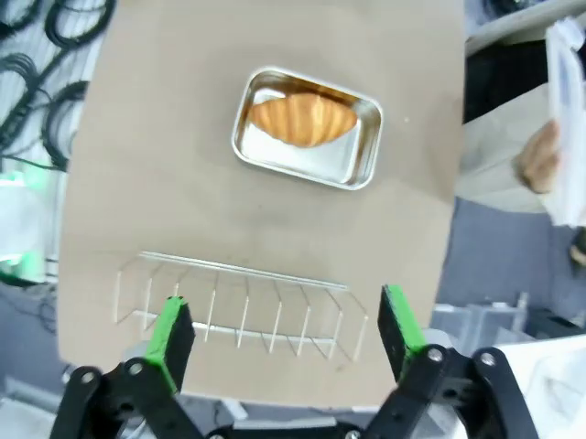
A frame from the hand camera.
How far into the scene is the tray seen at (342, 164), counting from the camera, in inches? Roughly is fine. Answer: 19 in
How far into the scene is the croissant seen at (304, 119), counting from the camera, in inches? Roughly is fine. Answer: 16 in
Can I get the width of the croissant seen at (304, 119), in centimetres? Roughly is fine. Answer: 7 cm
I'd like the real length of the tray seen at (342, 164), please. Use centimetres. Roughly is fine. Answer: 20 cm
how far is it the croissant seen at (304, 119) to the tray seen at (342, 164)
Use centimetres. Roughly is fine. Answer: 10 cm
